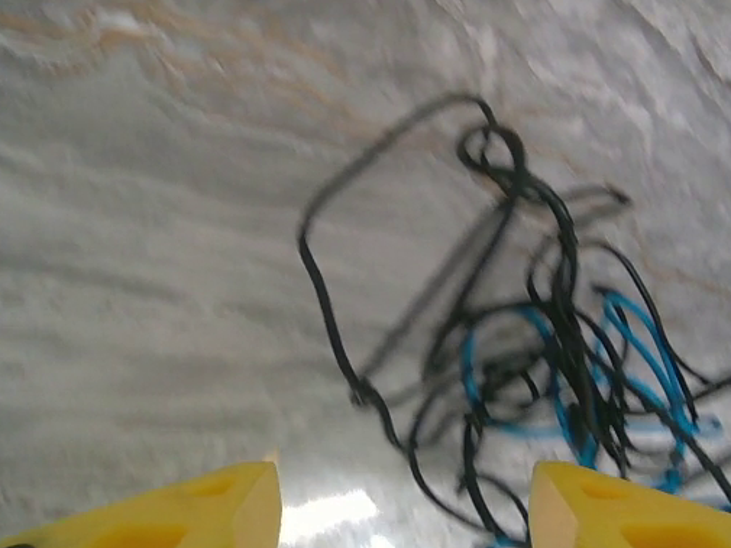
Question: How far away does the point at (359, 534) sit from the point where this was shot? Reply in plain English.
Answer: Its depth is about 13.0 cm.

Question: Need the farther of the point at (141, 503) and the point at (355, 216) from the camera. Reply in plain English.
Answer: The point at (355, 216) is more distant.

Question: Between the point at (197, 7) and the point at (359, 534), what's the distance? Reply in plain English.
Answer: Approximately 11.8 cm.

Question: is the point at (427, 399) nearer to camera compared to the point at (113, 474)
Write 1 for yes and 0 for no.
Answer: 0

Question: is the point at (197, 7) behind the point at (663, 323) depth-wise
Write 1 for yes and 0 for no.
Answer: 0

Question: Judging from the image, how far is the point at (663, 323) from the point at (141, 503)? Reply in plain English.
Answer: The distance is about 16.3 cm.

